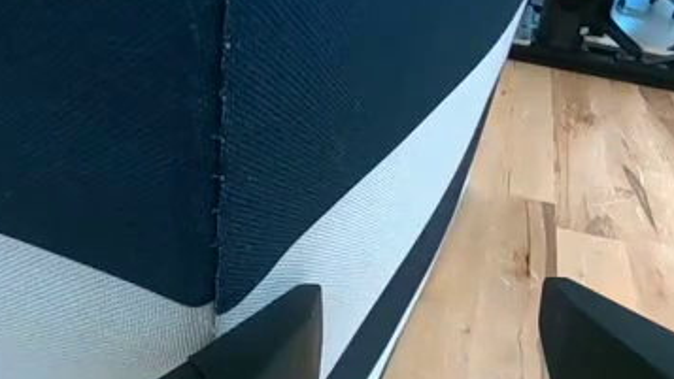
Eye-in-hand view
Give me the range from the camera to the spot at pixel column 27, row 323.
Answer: 4.5 inches.
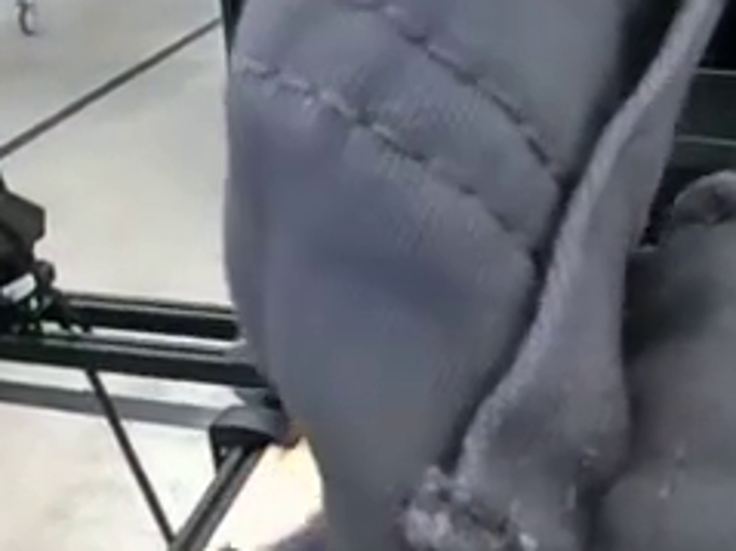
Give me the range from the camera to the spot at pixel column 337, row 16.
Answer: 2.6 inches.
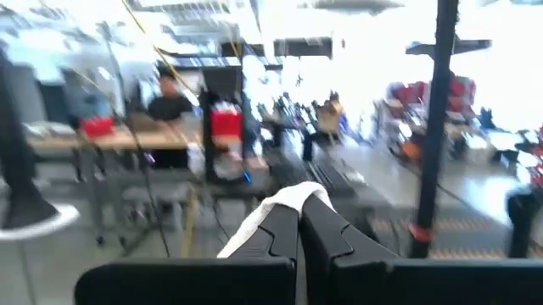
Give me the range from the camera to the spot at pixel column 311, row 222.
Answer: 3.0 inches.
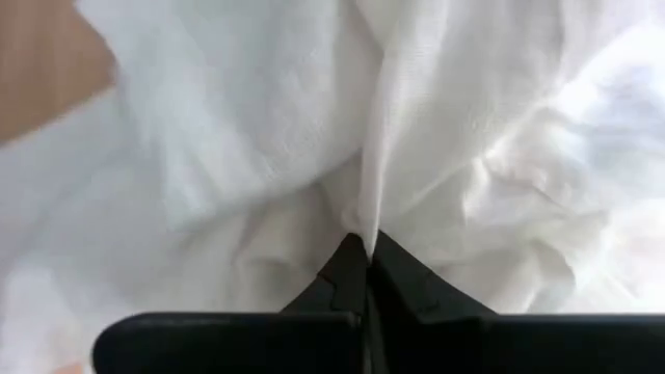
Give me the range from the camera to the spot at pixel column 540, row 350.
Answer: 1.4 inches.
